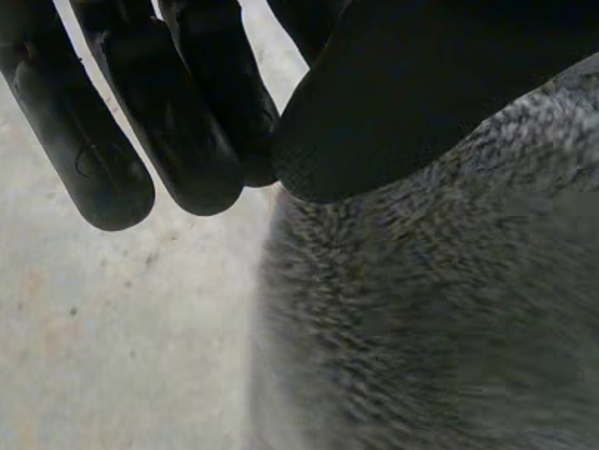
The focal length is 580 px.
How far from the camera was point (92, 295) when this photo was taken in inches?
26.27

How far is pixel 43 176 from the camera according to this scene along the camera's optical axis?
76.8 cm

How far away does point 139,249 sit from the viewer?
69.6 cm

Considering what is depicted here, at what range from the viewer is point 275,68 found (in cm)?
85.1

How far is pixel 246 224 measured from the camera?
27.66 inches

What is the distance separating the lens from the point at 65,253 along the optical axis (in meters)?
0.701

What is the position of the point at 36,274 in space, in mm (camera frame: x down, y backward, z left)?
(60, -689, 320)

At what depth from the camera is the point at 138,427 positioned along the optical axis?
1.913 ft

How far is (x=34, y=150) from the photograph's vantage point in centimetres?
79.6

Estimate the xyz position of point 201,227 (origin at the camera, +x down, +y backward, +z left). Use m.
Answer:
(0.003, -0.705, 0.120)

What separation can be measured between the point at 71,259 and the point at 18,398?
0.171 meters

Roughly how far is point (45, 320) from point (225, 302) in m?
0.211

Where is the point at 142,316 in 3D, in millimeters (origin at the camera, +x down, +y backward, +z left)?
(103, -648, 177)

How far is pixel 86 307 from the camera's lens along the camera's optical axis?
0.659 metres
